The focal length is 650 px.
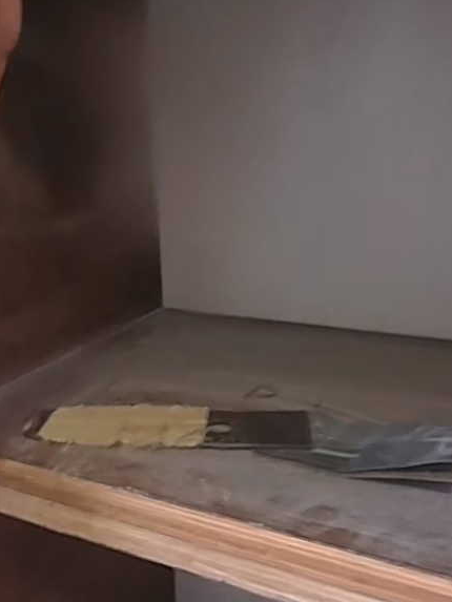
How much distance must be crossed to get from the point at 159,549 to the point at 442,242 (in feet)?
1.144

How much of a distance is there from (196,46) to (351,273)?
0.233m

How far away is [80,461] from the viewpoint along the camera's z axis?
1.157 ft

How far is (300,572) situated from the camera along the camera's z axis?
0.287 metres

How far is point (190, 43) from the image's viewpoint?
60.0cm

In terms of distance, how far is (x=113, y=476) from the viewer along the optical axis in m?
0.337

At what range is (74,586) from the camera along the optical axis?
0.536 meters

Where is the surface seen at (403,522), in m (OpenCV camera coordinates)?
(0.083, 0.104, 0.296)

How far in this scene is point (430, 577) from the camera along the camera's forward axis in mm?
262

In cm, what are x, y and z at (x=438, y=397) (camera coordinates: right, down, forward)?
(13.9, 6.6, 43.6)

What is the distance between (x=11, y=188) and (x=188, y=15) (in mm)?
228

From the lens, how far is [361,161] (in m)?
0.572

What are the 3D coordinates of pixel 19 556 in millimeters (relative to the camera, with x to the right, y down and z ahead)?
(-164, 201, 475)

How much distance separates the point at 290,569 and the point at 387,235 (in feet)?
1.126

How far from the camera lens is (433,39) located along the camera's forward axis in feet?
1.744

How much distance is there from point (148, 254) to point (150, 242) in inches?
0.45

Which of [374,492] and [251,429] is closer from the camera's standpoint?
[374,492]

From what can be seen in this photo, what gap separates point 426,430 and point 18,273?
0.973ft

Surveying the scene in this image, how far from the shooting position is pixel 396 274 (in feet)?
1.861
